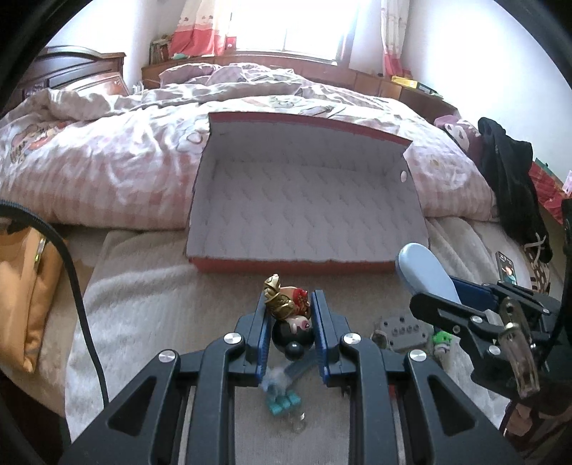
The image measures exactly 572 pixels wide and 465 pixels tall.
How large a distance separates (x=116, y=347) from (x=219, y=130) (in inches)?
10.94

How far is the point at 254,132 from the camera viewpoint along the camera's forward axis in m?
0.252

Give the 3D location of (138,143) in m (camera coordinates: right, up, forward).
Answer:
(-0.257, 0.162, 0.277)

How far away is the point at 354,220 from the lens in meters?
0.293

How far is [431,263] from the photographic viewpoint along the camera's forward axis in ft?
0.455

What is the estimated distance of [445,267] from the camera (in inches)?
10.92

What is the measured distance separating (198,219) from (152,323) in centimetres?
12.4

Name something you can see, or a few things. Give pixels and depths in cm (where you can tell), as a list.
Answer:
- open red box [286, 265]: 21.3 cm
- pink quilt [107, 161]
- small figurine [290, 314]: 10.1 cm
- grey holed plate [404, 331]: 20.0 cm

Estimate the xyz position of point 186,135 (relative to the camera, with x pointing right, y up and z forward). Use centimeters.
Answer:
(-17.0, 16.9, 29.7)

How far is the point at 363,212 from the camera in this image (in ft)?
0.990

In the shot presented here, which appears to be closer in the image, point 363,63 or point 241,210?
point 241,210

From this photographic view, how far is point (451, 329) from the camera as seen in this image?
95 millimetres

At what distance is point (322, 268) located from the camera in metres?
0.228

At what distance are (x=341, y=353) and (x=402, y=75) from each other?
3.076 metres

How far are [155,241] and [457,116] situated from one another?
2.512m

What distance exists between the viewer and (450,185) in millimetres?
355

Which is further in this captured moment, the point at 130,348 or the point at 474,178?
the point at 474,178

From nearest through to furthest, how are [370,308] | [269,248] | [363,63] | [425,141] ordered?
[370,308]
[269,248]
[425,141]
[363,63]
